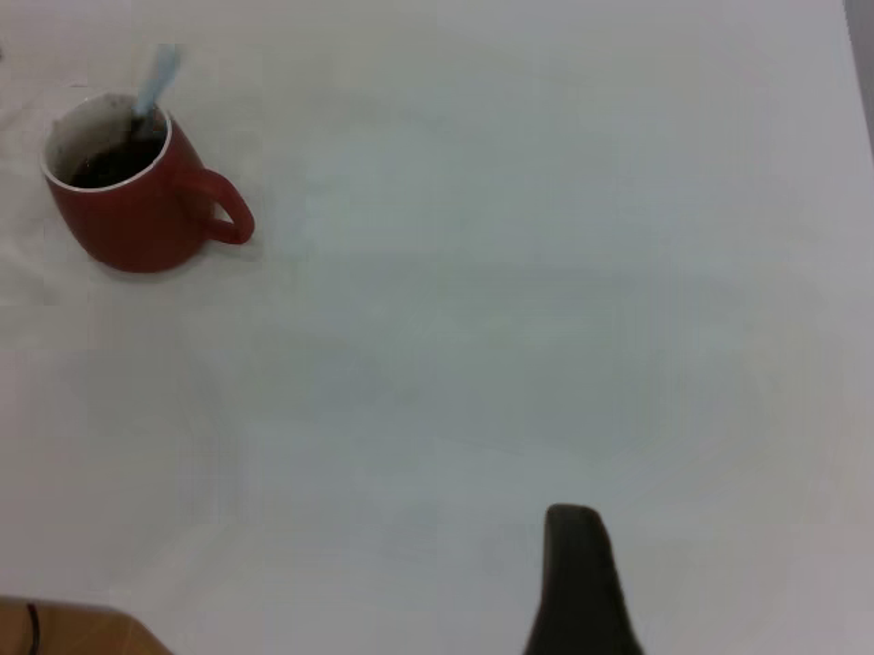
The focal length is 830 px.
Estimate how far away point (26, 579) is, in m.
0.483
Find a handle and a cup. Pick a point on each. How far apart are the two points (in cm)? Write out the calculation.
Handle: pixel (205, 183), depth ≈ 53.0 cm
Cup: pixel (144, 224), depth ≈ 53.8 cm
Gap across the image ≈ 4.8 cm
Depth gap = 53.8 − 53.0 = 0.8 cm
Straight-line distance = √(gap across the image² + depth gap²) = √(4.8² + 0.8²) = 4.9 cm
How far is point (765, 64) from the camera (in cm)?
66.2
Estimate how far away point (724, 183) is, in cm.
60.7
